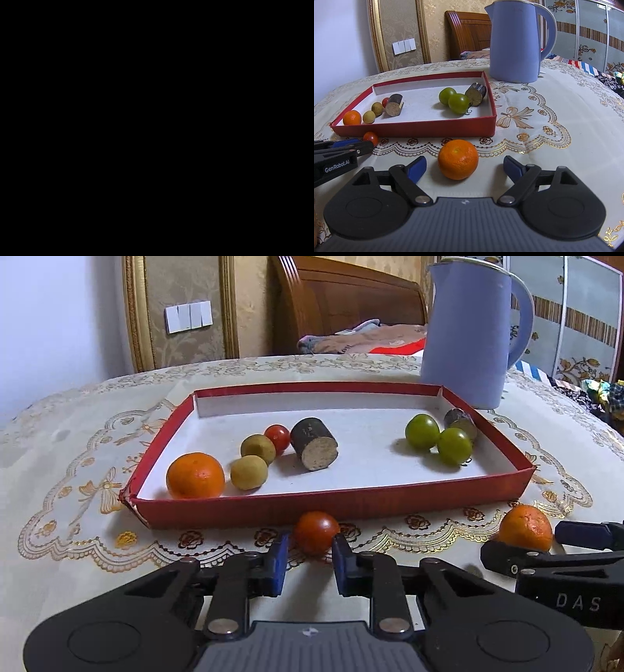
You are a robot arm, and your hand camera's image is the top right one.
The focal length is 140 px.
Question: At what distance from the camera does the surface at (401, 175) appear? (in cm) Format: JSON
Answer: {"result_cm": 7.6}

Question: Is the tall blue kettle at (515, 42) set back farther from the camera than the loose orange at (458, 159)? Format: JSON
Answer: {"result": true}

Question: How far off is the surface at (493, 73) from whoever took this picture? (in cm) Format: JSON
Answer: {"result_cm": 39.2}

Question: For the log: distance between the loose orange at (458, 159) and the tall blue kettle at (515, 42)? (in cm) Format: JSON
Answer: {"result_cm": 32.4}

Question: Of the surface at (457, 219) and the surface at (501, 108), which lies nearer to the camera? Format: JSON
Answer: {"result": "surface at (457, 219)"}

